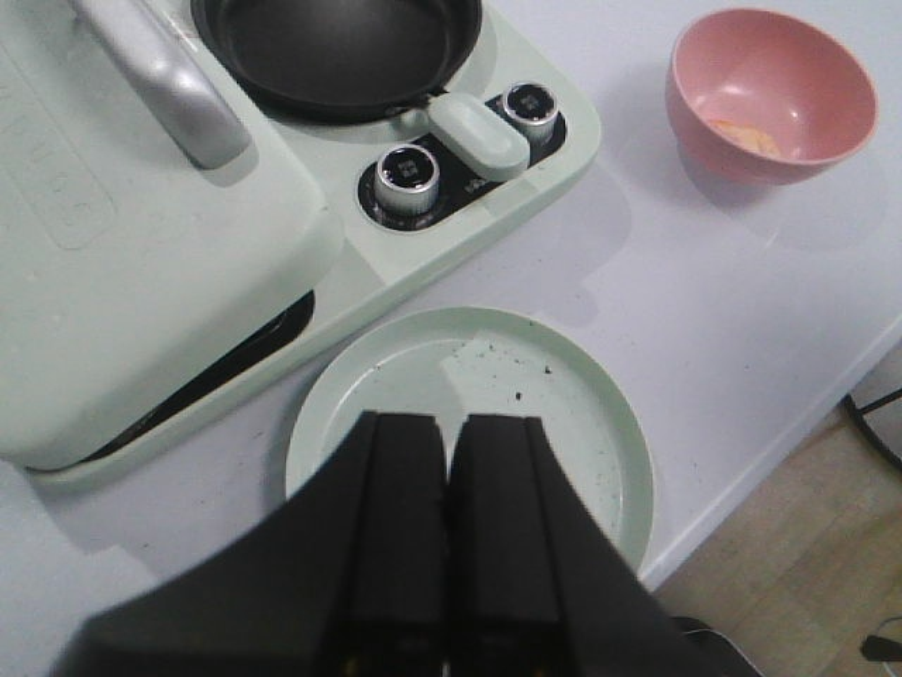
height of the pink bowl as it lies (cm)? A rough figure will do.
6

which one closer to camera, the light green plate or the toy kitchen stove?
toy kitchen stove

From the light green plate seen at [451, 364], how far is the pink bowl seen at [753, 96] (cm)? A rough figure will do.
30

